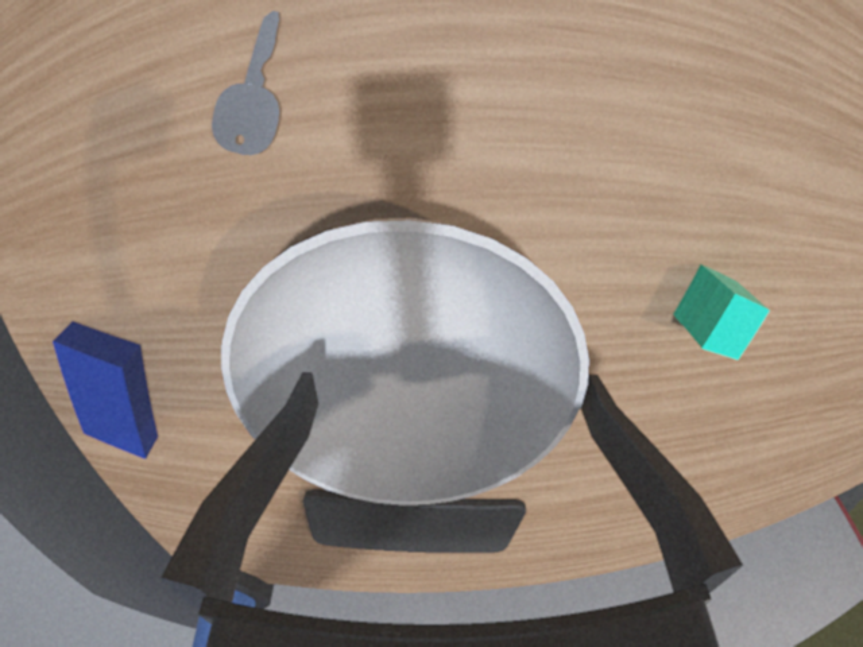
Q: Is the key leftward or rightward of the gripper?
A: left
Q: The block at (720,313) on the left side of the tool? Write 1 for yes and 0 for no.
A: 0
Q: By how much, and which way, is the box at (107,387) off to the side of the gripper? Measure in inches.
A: left 7.3
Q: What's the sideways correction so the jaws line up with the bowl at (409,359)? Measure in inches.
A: left 0.7
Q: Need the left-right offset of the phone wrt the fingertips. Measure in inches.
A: left 0.8
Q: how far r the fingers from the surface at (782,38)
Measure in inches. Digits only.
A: 8.6
